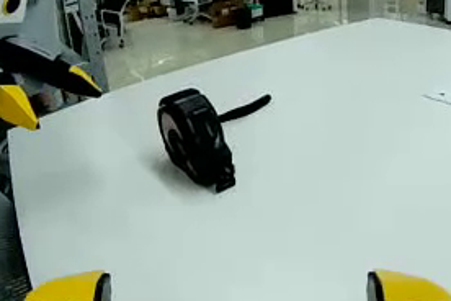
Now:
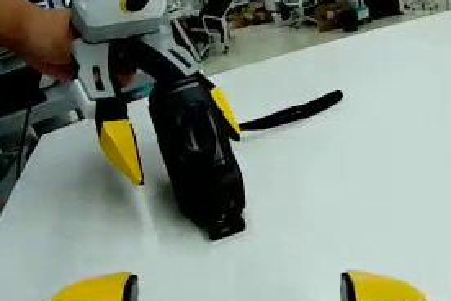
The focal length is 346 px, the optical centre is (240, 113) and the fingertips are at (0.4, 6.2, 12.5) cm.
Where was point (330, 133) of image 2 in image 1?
[261, 134]
